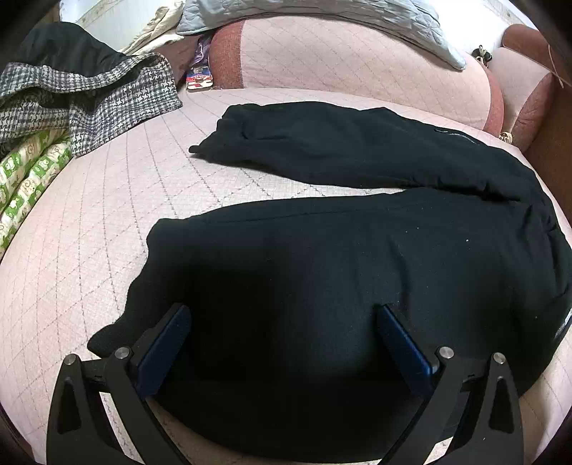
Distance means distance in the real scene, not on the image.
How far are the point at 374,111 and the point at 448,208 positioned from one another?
172 mm

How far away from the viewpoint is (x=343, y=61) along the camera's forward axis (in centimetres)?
33.2

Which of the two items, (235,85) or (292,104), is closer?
(292,104)

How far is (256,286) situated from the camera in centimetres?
10.8

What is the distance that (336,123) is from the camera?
212 millimetres

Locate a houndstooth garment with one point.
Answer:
[89,100]

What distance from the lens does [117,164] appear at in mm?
209

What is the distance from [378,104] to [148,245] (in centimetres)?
41.1

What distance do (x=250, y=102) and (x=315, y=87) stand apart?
0.605 ft

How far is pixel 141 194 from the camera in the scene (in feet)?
0.561

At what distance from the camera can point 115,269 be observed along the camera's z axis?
0.124 m

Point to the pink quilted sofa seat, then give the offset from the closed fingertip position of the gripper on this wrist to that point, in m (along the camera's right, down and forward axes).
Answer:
[107, 215], offset (-0.166, -0.058, 0.026)

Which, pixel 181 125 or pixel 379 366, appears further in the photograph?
pixel 181 125

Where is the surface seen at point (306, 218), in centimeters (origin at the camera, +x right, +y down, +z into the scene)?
(1.3, -1.3, 13.1)

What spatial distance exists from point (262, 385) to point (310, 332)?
0.033 metres

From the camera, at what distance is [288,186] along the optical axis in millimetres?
170

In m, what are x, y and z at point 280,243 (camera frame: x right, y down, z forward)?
(-0.002, 0.002, 0.120)

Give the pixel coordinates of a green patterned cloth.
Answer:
(29, 179)

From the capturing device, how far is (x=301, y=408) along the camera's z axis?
0.072 m

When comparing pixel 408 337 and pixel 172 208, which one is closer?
pixel 408 337
